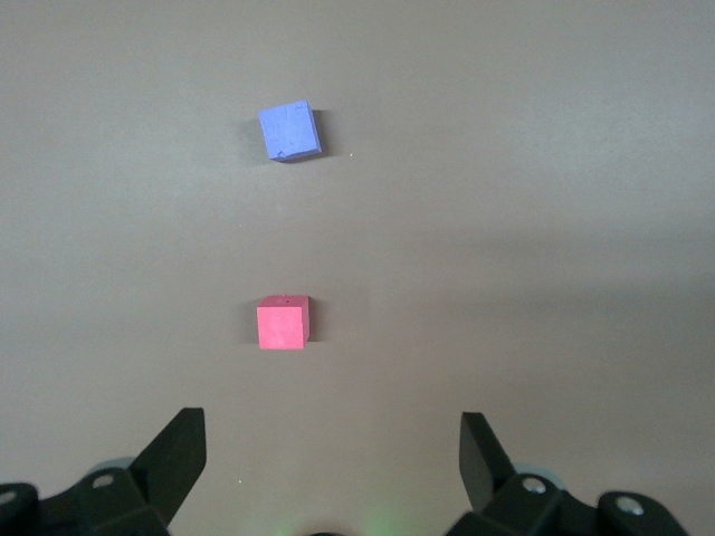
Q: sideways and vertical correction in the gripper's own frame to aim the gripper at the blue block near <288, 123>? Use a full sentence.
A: Aligning the claw with the blue block near <288, 123> in gripper coordinates takes 7.8 centimeters to the left and 21.2 centimeters up.
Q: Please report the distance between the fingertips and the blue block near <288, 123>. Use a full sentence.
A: The straight-line distance between the gripper tips and the blue block near <288, 123> is 44.4 centimeters.
